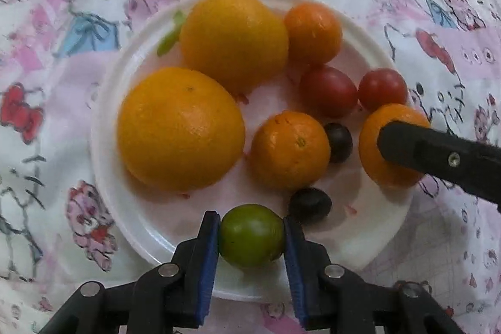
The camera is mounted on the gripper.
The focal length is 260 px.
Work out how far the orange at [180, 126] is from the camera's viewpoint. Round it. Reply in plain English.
Roughly 4 inches from the viewpoint.

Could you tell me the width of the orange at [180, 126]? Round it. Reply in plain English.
About 2 inches across.

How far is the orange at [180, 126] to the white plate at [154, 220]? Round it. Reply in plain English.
About 2 inches, straight-line.

